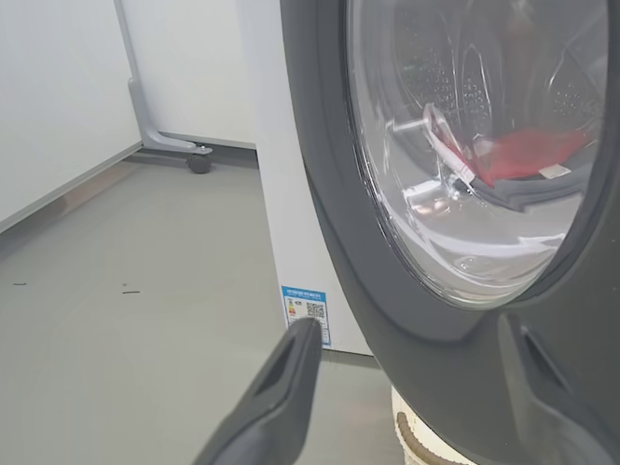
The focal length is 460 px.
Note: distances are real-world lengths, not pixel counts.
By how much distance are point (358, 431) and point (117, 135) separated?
28.45 inches

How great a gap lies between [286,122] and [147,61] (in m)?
0.605

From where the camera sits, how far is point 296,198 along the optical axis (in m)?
0.459

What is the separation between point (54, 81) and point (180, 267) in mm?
363

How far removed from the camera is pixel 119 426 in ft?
1.745

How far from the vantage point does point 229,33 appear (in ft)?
2.699

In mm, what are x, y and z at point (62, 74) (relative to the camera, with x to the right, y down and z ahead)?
(-388, -253, 817)

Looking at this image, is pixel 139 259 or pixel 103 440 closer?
pixel 103 440

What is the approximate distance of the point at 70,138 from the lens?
860 mm

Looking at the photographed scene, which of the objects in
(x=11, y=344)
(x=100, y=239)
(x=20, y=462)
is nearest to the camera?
(x=20, y=462)

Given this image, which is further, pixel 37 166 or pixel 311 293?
pixel 37 166

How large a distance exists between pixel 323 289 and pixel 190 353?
205mm

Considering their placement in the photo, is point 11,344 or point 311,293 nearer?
point 311,293

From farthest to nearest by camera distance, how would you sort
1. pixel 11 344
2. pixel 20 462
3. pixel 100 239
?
1. pixel 100 239
2. pixel 11 344
3. pixel 20 462

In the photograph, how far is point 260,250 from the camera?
2.529 feet

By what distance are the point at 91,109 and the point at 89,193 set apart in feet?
0.494

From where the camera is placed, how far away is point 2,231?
808 millimetres

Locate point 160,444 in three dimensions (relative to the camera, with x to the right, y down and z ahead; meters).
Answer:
(-0.154, 0.223, 0.511)

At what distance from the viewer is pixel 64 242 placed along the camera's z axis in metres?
0.801

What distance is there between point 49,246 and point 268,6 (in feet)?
1.959

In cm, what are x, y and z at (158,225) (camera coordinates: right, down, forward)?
(-24.7, -1.0, 83.2)

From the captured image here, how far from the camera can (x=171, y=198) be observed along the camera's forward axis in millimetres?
899

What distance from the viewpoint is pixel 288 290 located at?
53.3cm
